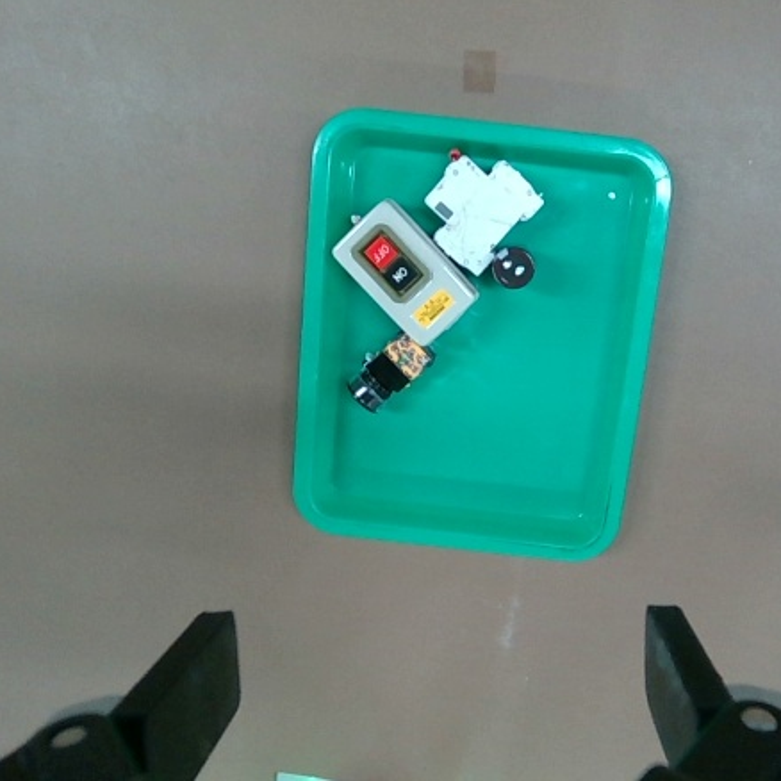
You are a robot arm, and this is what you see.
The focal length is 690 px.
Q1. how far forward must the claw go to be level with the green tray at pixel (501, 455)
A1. Roughly 0.405 m.

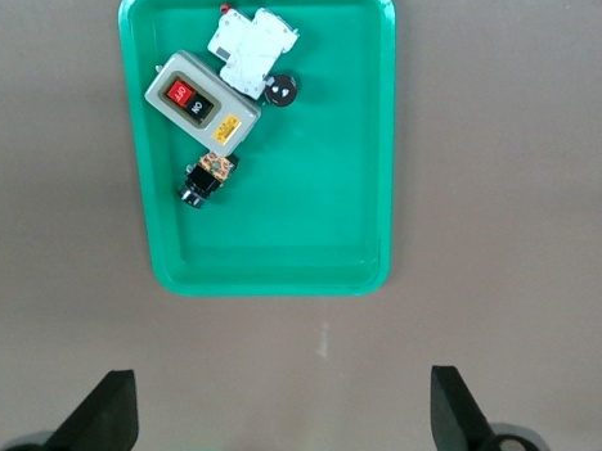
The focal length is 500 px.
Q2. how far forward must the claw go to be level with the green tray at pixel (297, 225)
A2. Roughly 0.399 m.

